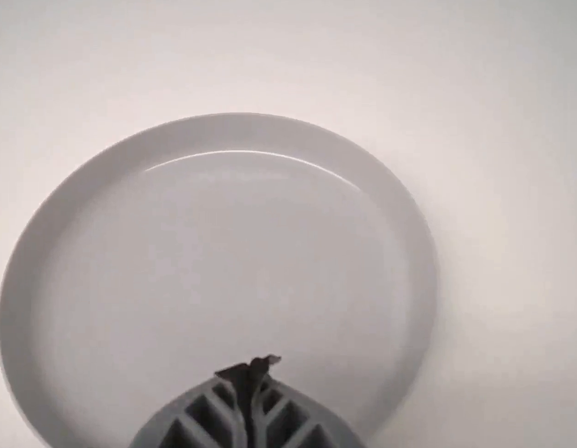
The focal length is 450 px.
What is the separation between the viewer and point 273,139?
24.0cm

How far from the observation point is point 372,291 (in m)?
0.20

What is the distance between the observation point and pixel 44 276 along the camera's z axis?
0.20m

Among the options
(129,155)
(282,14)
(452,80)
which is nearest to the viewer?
(129,155)

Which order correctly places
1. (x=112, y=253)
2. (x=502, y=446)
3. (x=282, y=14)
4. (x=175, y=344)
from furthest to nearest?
(x=282, y=14)
(x=112, y=253)
(x=175, y=344)
(x=502, y=446)

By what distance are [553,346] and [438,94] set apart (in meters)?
0.16

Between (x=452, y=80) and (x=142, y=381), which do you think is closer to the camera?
(x=142, y=381)

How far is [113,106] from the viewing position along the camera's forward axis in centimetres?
28.1

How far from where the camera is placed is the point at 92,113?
27.8 centimetres

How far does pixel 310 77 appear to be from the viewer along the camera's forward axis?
0.29 m

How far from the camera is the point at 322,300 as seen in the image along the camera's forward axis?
19.3cm

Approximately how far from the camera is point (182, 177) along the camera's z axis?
238 millimetres

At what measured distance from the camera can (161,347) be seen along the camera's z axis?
18.1cm

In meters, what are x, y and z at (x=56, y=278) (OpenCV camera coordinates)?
(-0.109, 0.025, 0.199)

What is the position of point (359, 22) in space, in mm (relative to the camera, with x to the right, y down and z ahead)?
(53, -148, 331)

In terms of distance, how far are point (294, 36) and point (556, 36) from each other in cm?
19.1

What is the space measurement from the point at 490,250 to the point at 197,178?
0.489 ft

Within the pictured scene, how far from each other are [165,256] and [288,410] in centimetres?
12.8

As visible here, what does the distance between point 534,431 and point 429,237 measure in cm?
8.6

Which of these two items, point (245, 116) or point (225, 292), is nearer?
point (225, 292)

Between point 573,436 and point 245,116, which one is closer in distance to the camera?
point 573,436

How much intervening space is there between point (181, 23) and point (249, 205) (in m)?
0.20

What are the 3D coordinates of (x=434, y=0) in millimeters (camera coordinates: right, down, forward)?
(114, -174, 349)
